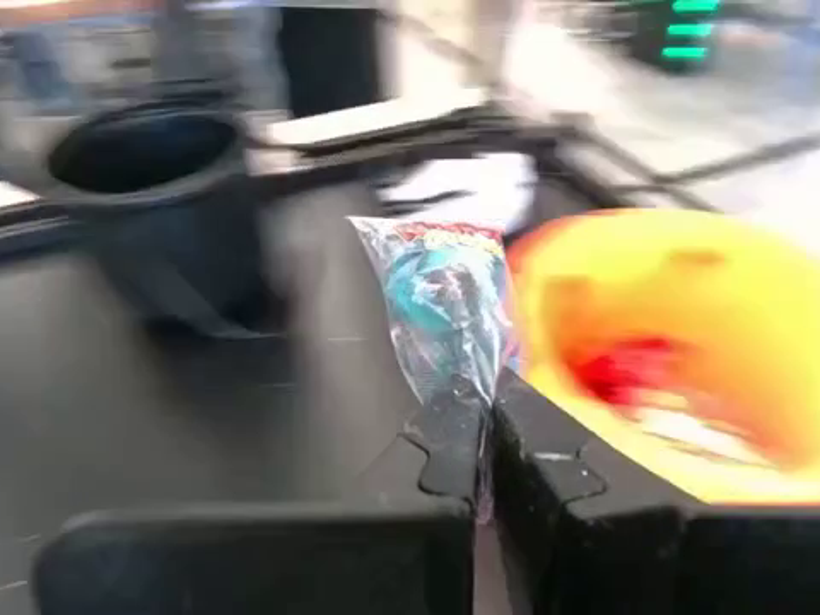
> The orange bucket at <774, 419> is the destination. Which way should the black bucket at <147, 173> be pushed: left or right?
Right
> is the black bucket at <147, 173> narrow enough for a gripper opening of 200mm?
Yes
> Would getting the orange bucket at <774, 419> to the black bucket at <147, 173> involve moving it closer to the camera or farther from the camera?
Farther
